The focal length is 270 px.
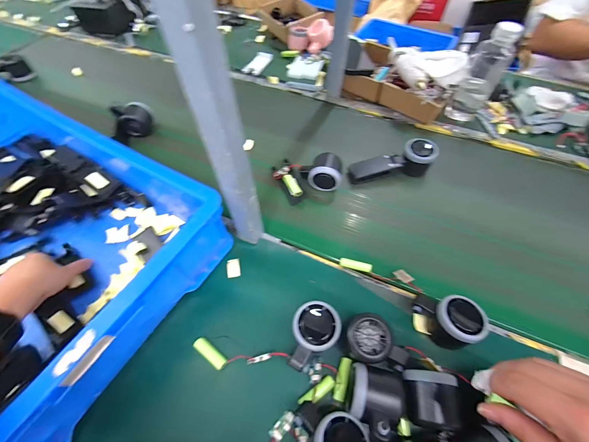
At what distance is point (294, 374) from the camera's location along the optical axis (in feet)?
1.139

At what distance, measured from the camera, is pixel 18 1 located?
106.3 cm

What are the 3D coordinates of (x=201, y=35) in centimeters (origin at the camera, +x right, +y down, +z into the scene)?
(-6.6, -13.1, 18.9)

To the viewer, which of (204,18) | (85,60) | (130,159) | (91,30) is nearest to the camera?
(204,18)

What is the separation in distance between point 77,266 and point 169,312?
14.9 centimetres

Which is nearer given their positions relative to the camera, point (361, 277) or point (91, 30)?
point (361, 277)

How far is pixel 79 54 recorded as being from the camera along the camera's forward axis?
0.753 meters

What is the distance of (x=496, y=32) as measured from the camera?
1.686 ft

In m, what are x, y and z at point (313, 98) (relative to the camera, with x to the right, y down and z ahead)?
(0.050, -0.315, 0.686)

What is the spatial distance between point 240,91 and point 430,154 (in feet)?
1.578

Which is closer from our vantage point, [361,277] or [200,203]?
[200,203]

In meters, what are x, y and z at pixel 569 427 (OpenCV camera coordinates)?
(0.161, 0.121, 0.157)

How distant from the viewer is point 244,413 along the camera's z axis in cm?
33.2

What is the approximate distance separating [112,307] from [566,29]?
49.82 inches

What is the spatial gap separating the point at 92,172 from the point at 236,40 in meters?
0.622

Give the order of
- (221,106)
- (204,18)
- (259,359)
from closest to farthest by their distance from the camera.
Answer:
(204,18) → (221,106) → (259,359)

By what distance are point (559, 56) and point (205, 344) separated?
1220mm

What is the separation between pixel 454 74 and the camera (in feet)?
1.915

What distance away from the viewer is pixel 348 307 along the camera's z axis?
0.404 meters

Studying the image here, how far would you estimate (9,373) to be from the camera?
29.5 cm

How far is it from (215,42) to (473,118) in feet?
2.113

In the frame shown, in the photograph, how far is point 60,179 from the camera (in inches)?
19.04

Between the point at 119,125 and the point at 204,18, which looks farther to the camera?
the point at 119,125
